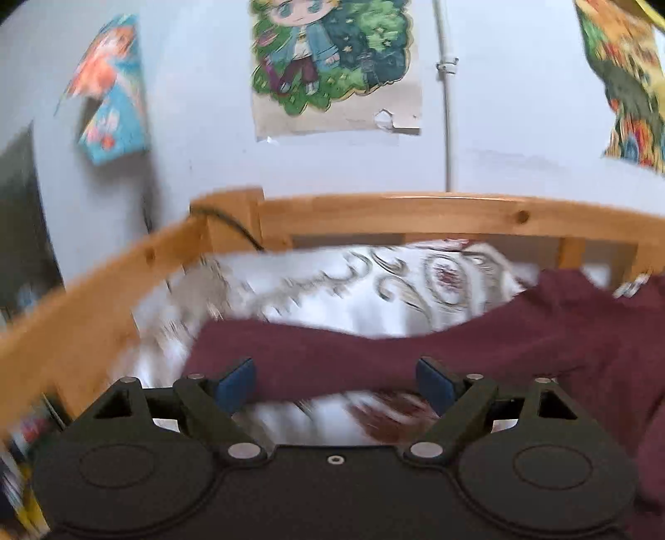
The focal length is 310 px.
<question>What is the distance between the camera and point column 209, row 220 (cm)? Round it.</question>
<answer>approx. 42 centimetres</answer>
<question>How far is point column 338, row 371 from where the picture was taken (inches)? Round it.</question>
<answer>approx. 8 inches</answer>
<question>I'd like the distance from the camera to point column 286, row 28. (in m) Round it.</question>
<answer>approx. 0.36 metres</answer>
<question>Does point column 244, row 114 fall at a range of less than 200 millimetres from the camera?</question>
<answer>no</answer>
